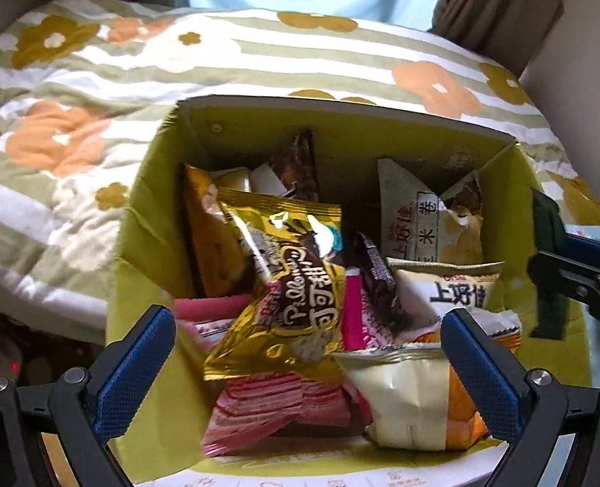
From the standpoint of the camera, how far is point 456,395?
148 mm

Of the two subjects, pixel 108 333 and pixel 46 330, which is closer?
pixel 108 333

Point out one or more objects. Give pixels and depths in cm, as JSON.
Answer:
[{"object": "cream pouch", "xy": [405, 399], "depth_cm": 16.1}, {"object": "gold bag", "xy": [294, 285], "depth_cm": 16.8}, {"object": "pink wafer pack", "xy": [278, 409], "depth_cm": 19.3}]

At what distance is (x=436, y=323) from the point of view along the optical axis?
0.712 feet

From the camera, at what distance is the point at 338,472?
0.528 ft

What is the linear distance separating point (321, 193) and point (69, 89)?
2.526 ft

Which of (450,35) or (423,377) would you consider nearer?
(423,377)

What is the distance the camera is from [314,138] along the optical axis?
23.9 cm

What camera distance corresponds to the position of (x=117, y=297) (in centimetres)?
15.1

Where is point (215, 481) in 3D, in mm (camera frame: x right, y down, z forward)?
(-49, 138, 140)

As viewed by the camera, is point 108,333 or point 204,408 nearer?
point 108,333

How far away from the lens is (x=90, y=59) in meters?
0.66

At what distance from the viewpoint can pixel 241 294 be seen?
0.23 m

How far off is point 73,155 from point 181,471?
0.67 metres

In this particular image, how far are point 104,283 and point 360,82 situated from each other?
0.79 meters

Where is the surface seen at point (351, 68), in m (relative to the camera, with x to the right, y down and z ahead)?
(0.147, -0.503, 0.806)

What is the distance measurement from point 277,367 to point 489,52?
5.494 feet

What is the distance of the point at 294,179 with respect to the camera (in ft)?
0.76
